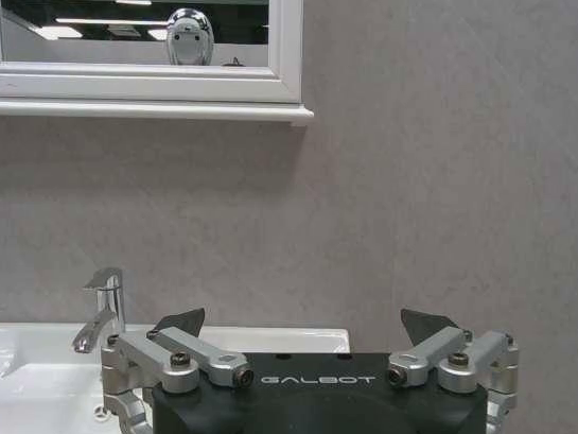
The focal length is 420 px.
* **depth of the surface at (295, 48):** 59 centimetres
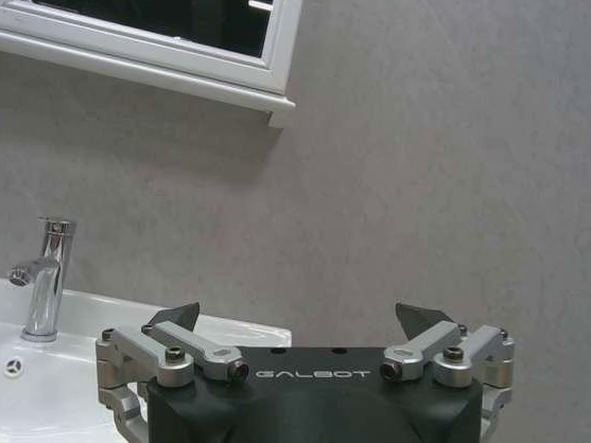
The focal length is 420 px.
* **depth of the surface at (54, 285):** 62 centimetres
